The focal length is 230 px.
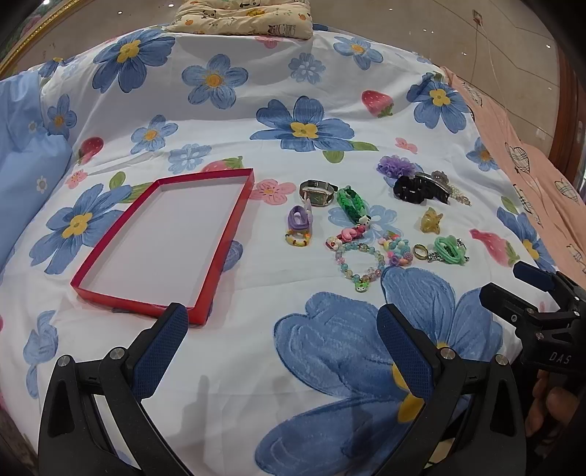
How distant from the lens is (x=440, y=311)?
17.5 centimetres

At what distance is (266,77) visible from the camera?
52.1 cm

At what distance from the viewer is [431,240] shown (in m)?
0.28

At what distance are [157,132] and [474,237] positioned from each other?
0.76 metres

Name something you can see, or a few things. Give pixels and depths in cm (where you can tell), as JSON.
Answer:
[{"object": "gold ring", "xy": [421, 251]}, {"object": "green hair tie", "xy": [448, 250]}, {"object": "shallow red box", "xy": [234, 214], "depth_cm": 29.1}, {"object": "beaded bracelet", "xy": [353, 262]}, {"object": "watch", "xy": [317, 193], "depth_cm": 33.4}, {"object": "black scrunchie", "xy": [414, 188], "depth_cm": 36.1}]

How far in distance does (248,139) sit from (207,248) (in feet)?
1.18

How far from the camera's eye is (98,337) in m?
0.16

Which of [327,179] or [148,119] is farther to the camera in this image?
[148,119]

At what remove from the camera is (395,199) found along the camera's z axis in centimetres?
35.2

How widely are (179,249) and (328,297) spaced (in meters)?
0.20

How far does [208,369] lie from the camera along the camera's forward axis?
0.481 ft

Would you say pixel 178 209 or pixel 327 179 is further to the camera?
pixel 327 179

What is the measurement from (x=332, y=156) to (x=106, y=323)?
487 mm

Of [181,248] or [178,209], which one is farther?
[178,209]

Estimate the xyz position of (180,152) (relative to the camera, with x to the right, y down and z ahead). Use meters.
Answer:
(-0.251, -0.219, 0.487)

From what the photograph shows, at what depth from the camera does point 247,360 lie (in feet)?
0.50

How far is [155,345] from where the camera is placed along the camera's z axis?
0.238 ft

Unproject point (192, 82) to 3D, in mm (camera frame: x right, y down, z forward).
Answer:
(-243, -428, 466)
